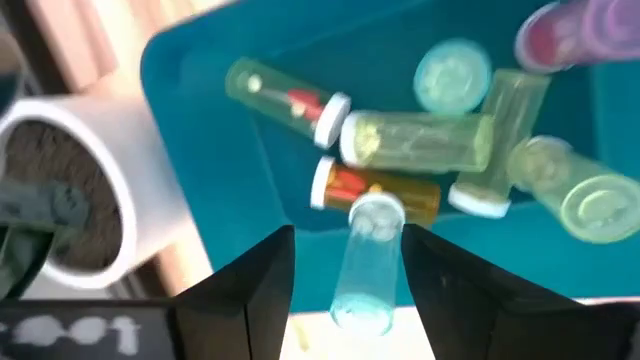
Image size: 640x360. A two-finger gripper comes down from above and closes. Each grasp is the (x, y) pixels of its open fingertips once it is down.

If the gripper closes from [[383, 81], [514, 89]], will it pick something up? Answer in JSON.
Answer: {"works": true}

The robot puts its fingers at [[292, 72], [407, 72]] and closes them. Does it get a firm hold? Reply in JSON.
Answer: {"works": false, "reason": "finger_hits_object"}

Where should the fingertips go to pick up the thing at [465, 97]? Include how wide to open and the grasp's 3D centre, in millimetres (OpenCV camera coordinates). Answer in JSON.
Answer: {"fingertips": [[441, 137], [452, 20]], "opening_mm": 43, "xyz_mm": [48, -39, 125]}

